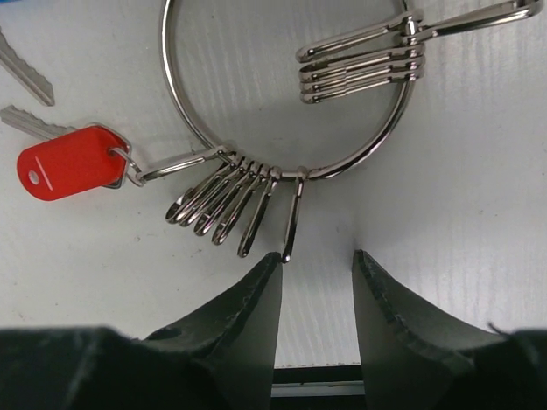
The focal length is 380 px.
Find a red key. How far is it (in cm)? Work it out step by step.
Position in the image: (67, 165)
Opposite edges: (66, 135), (82, 190)
Size in the image = √((82 - 66)² + (190 - 135)²) = 57 px
True size ≈ 2.2 cm
Distance = focal length × true size / size in the image = 380 × 2.2 / 57 = 14.7 cm
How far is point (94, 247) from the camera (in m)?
0.171
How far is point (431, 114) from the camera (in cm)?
12.7
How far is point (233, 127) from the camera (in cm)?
13.9
